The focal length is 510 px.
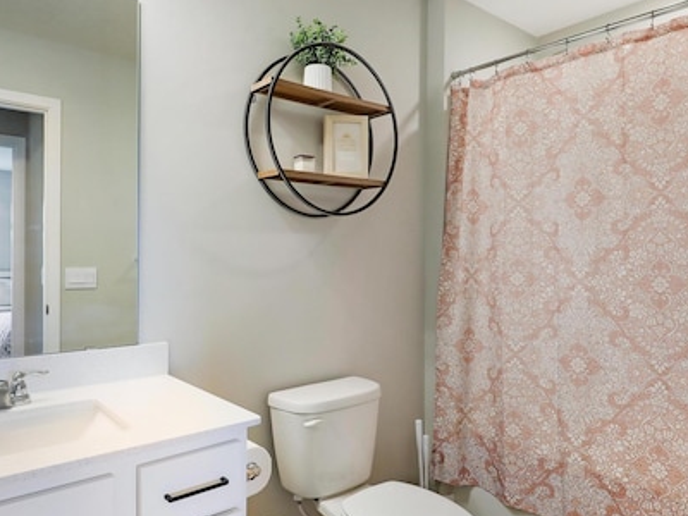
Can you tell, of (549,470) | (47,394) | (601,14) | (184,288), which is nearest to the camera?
(47,394)

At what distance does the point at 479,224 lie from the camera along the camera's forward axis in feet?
7.40

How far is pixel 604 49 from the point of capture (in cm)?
191

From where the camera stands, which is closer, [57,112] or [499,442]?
[57,112]

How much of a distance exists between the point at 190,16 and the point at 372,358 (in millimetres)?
1495

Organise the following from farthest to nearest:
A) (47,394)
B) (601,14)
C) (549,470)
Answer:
(601,14), (549,470), (47,394)

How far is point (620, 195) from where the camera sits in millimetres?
1876

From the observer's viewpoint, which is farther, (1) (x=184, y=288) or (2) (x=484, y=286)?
(2) (x=484, y=286)

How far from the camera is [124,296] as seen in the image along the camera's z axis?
4.92 feet

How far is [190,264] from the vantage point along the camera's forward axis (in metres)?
1.65

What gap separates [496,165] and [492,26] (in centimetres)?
88

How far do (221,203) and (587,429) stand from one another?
1559 millimetres

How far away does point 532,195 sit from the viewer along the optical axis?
2.10m

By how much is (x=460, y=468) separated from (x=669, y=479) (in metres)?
0.81

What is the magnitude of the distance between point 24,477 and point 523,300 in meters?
1.80

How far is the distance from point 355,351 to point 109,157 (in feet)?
4.01

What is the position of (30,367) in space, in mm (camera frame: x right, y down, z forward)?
(-846, 294, 1329)

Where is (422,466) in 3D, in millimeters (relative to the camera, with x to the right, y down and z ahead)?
(343, 935, 2322)

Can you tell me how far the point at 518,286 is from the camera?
2.13 meters

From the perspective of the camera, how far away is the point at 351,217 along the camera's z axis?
214 cm

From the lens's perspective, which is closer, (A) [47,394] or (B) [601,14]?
(A) [47,394]

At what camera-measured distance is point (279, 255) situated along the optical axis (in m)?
1.90

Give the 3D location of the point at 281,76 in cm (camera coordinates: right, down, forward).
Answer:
(-23, -67, 187)
